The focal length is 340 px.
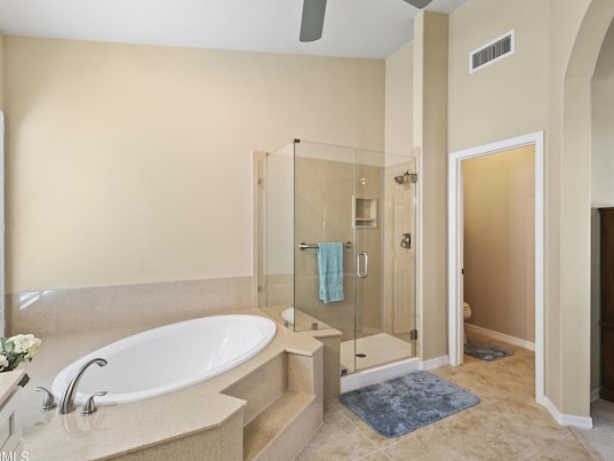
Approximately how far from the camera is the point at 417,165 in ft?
10.2

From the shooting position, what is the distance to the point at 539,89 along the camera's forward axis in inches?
95.1

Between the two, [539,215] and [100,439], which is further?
[539,215]

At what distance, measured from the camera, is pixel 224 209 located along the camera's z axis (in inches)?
121

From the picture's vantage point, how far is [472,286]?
415 centimetres

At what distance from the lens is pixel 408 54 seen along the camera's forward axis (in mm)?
3422

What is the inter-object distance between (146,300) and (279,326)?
44.3 inches

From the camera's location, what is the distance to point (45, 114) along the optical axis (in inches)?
101

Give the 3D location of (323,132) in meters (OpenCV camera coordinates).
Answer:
(0.17, -1.00, 3.47)

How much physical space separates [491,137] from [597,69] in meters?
0.75

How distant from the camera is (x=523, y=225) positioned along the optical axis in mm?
3584

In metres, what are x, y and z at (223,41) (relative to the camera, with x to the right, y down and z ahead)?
(-0.71, -1.61, 2.94)

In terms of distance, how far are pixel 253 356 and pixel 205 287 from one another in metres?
1.12

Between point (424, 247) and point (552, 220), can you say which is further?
point (424, 247)

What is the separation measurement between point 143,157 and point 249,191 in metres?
0.91

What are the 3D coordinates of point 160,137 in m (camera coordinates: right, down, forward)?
(-1.22, -0.77, 2.86)

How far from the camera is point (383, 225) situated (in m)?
3.24

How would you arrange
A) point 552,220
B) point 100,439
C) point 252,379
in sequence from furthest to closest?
point 552,220
point 252,379
point 100,439

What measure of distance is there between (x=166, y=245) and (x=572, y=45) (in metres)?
3.18

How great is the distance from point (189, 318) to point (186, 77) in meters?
2.08

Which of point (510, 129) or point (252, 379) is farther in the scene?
point (510, 129)

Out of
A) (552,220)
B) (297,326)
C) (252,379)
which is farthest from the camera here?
(297,326)

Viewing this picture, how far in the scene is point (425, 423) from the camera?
2171 millimetres
